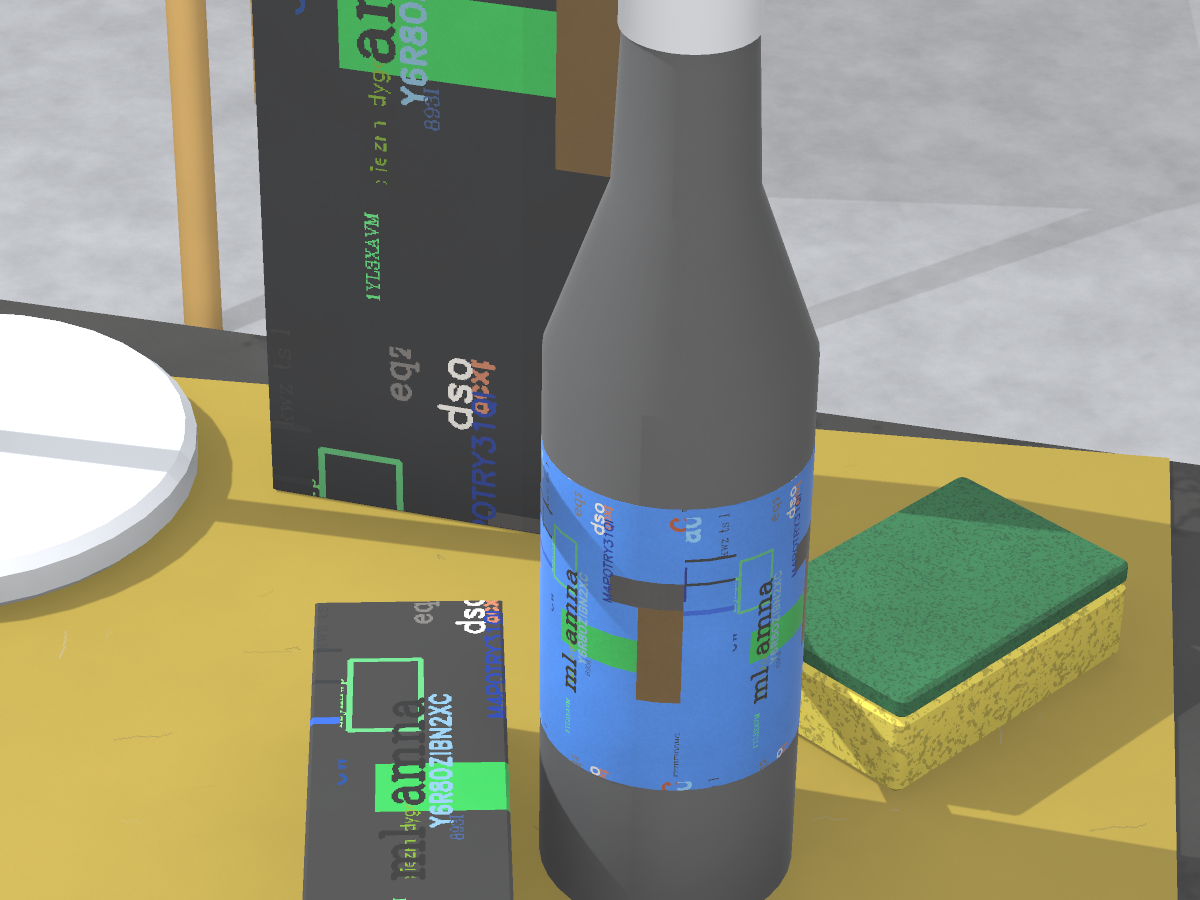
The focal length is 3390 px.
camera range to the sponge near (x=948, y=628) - 833 millimeters
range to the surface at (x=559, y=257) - 870 millimeters
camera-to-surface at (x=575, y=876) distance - 784 millimeters
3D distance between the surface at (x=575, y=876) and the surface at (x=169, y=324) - 293 millimeters
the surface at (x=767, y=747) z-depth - 764 millimeters
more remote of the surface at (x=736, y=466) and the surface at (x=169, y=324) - the surface at (x=169, y=324)
